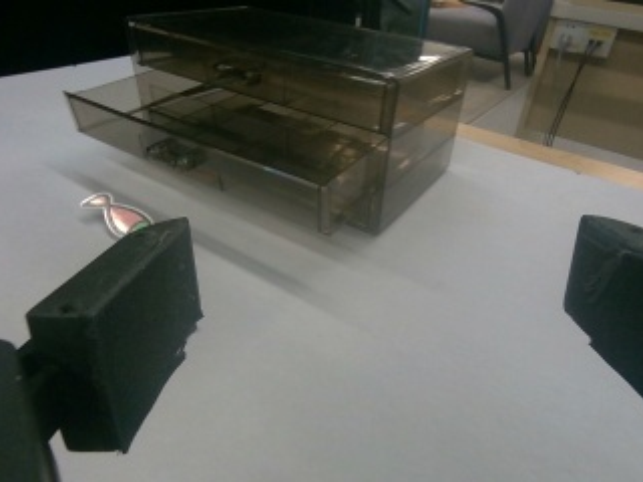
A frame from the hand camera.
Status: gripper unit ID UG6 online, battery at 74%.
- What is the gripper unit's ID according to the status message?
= The gripper unit's ID is UG6.
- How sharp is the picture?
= Rather soft and slightly grainy.
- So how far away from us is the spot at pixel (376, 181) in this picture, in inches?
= 11
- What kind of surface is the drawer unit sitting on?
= A plain, pale, flat tabletop.
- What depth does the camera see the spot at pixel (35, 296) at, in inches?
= 9
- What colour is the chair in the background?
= The chair in the background is grey.
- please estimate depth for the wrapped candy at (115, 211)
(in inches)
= 12
